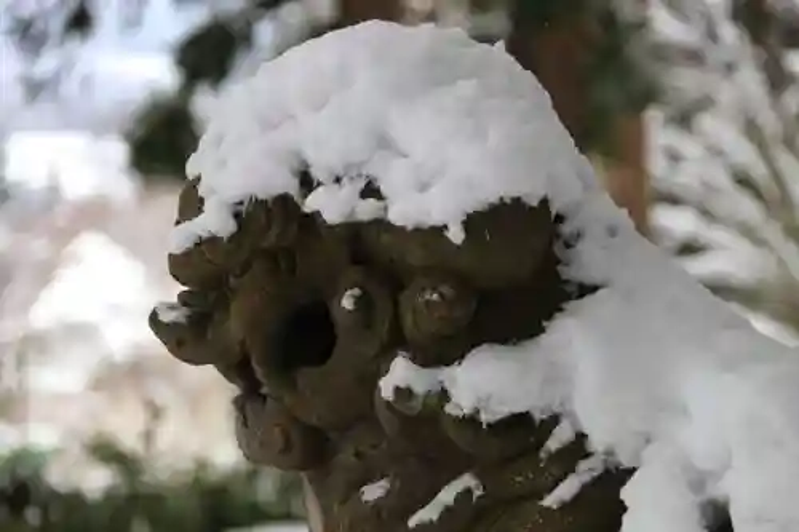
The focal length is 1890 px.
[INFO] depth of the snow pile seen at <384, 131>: 1.5 metres
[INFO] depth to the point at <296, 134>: 1.5 metres
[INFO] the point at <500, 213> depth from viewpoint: 1.4 metres
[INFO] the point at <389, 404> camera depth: 1.5 metres
